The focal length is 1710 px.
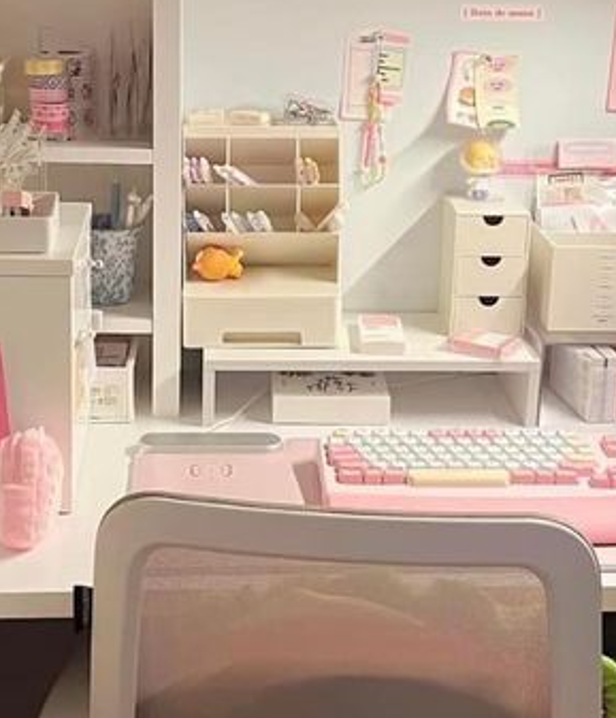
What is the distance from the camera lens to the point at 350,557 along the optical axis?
1427mm

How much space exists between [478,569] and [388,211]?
1069 mm

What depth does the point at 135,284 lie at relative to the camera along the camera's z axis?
2402 mm

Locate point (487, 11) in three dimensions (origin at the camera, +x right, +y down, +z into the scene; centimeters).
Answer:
(25, -48, 236)

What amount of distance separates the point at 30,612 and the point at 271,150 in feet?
2.72

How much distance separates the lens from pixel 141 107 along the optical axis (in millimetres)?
2319

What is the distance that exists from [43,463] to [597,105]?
100 centimetres

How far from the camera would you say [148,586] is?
1.52 m

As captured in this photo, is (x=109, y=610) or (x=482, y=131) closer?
(x=109, y=610)

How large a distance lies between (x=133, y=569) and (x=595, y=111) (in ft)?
3.96

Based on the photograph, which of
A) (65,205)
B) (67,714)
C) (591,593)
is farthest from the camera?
(65,205)

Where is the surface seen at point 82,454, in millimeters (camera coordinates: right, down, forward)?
(-280, 119, 2127)

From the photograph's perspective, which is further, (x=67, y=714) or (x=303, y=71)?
(x=303, y=71)

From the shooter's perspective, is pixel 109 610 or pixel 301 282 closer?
pixel 109 610

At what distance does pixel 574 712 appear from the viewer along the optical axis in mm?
1510

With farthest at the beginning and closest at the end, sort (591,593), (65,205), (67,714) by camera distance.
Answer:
(65,205), (67,714), (591,593)

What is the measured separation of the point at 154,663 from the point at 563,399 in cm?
98

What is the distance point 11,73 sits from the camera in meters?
2.33

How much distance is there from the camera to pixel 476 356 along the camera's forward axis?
230cm

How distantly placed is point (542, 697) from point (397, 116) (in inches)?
42.8

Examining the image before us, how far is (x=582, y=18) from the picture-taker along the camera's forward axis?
2.37 m

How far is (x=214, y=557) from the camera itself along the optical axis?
58.4 inches

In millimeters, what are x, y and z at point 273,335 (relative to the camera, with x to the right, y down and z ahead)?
(-46, -31, 2287)
